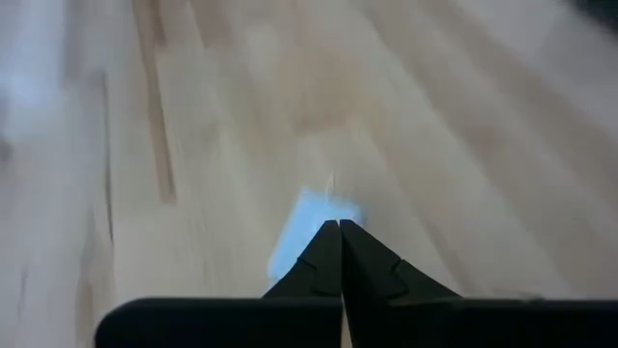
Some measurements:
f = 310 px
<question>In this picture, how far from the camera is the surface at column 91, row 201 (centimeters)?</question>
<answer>20.6 centimeters</answer>
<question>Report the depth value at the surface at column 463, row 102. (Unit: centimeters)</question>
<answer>20.3 centimeters</answer>
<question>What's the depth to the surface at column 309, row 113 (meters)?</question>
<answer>0.216 meters</answer>
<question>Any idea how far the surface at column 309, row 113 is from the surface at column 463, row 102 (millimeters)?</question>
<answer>102 millimeters</answer>
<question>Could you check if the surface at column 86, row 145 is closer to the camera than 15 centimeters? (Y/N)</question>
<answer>N</answer>
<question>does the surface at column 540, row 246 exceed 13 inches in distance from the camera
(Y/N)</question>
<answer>N</answer>
